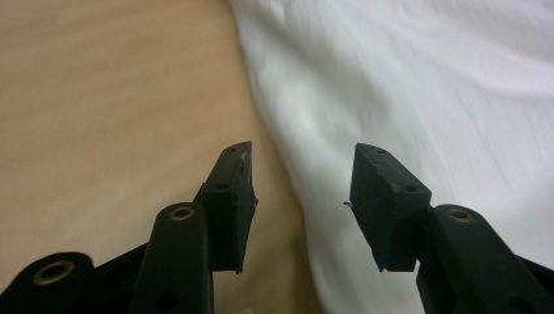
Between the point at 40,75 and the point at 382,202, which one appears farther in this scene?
the point at 40,75

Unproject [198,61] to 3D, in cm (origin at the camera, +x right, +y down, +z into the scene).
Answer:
(-5.3, -6.5, 19.4)

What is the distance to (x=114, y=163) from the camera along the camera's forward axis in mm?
151

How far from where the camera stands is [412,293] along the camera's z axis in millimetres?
107

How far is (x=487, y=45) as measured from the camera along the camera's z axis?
0.225 m

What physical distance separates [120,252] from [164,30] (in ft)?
0.522

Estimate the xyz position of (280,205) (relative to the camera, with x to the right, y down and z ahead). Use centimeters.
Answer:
(0.2, 2.5, 14.8)

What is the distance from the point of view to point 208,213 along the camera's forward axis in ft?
0.248

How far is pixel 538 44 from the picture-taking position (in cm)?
22.6

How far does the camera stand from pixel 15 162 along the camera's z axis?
0.148m

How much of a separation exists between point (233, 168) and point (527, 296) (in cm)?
7.1

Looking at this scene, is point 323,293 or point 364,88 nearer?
point 323,293

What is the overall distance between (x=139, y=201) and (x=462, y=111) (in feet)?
0.682

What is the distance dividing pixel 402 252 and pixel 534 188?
0.503 feet

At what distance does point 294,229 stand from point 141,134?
10.0 centimetres

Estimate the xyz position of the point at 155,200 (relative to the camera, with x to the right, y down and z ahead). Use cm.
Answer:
(-6.0, 2.2, 14.1)

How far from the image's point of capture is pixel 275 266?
132 mm

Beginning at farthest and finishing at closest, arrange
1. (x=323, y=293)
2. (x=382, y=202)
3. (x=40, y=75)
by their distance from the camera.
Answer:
(x=40, y=75) > (x=323, y=293) > (x=382, y=202)

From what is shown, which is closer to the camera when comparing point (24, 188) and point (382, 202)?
point (382, 202)

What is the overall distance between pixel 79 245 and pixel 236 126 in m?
0.097

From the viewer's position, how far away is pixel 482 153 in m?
0.179

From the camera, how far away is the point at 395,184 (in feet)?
0.244

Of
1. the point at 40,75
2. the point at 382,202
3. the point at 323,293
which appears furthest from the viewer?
the point at 40,75
